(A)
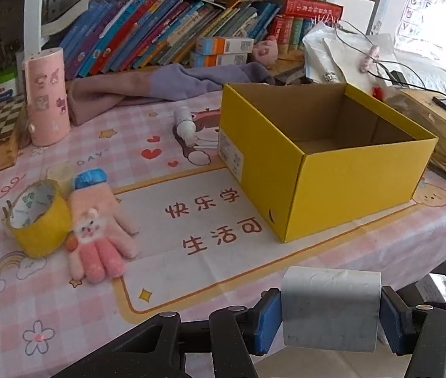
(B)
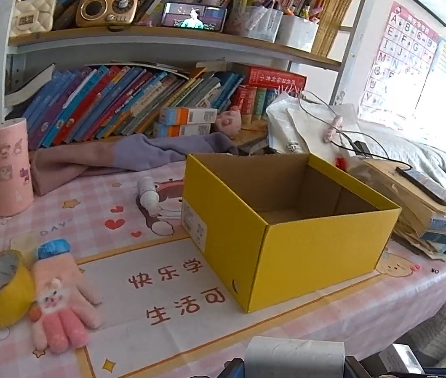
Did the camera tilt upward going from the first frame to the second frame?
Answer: Yes.
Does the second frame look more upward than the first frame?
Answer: Yes.
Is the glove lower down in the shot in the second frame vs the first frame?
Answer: Yes.
